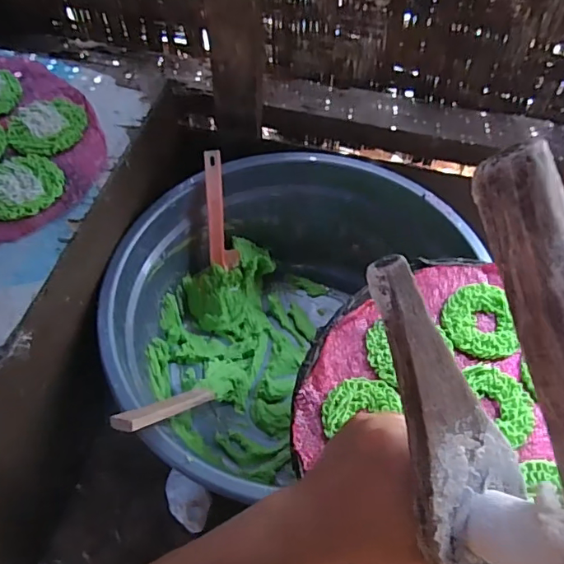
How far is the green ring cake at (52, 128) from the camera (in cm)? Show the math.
Edge pixels: (6, 127), (88, 127)
Actual span ≈ 8.7 cm
Apparent span = 88 - 6 = 82 px
Focal length ≈ 500 px
Depth = focal length * actual span / apparent span = 500 * 8.7 / 82 = 53.0 cm
